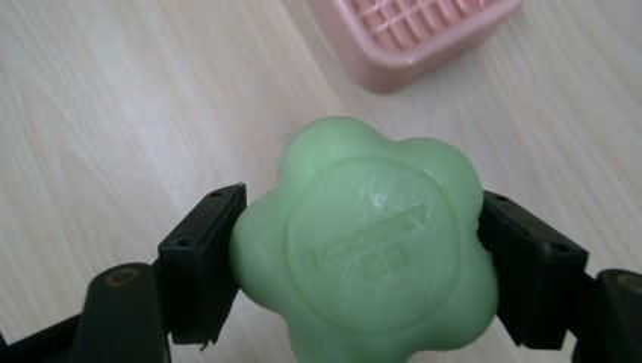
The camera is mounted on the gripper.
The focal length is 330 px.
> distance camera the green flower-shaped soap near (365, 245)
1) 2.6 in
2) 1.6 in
1
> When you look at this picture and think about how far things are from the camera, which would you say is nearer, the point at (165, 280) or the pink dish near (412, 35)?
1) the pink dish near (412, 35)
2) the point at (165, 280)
2
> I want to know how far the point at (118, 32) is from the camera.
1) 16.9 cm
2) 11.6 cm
1
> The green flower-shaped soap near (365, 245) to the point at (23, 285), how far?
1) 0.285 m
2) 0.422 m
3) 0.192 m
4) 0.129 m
3
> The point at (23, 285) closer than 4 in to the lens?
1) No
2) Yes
1
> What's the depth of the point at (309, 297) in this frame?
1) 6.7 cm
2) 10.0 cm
1
